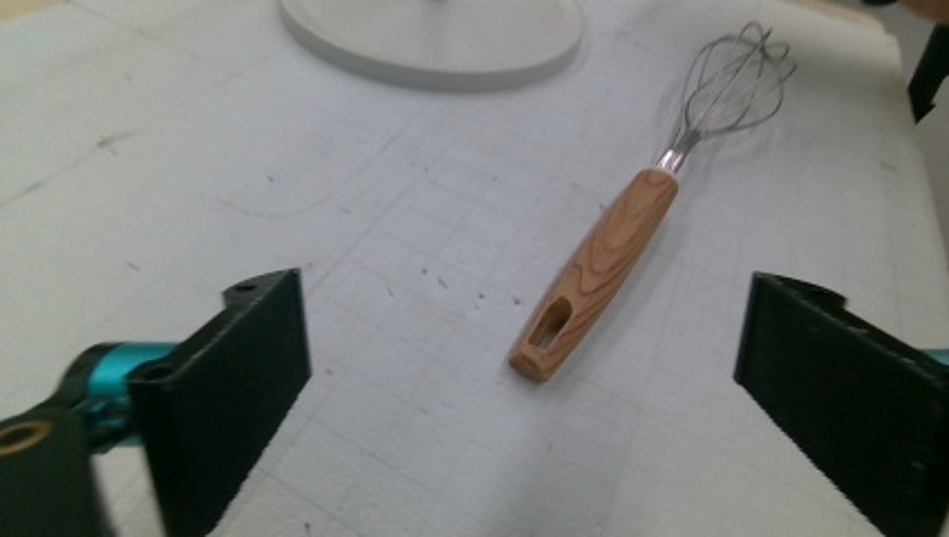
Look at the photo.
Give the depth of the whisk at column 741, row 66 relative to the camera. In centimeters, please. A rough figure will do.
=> 36 cm
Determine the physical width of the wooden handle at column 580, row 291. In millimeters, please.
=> 21 mm
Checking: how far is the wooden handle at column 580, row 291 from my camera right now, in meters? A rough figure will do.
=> 0.18 m
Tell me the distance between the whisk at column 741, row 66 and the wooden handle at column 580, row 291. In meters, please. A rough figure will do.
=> 0.29 m
